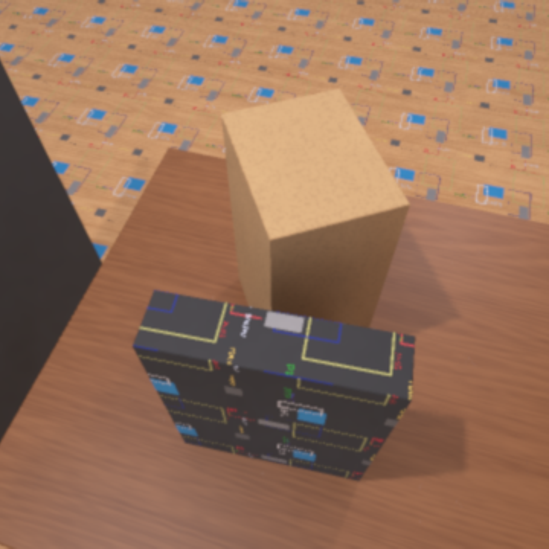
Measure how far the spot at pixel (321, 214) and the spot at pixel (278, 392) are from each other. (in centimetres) approx. 12.9 cm
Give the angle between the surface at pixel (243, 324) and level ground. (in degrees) approx. 0 degrees
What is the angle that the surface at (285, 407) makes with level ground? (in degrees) approx. 90 degrees
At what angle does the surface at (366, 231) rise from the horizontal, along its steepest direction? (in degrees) approx. 90 degrees
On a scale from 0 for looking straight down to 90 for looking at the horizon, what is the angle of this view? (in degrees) approx. 33 degrees
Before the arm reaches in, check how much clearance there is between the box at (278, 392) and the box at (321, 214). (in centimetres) approx. 4.4 cm
